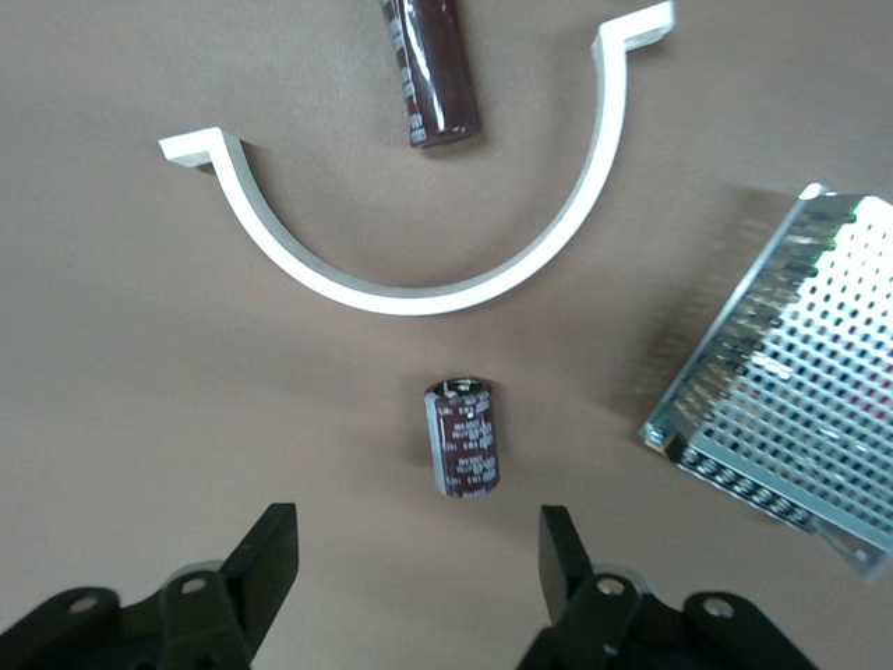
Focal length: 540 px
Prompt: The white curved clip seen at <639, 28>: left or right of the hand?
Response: Should be right.

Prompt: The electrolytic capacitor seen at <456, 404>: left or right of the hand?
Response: Should be right.

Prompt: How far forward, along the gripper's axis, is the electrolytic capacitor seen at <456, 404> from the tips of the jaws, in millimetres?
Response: 67 mm along the approach axis.

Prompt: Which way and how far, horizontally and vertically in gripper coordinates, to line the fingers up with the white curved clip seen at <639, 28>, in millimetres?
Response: Aligning the claw with the white curved clip seen at <639, 28> in the gripper frame takes 77 mm to the right and 169 mm up.

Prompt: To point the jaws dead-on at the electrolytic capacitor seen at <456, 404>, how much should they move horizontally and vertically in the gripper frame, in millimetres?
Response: Shift 13 mm to the right and 30 mm up.

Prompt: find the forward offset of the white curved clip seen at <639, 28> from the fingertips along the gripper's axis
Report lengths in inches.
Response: Estimated 1.5 in.

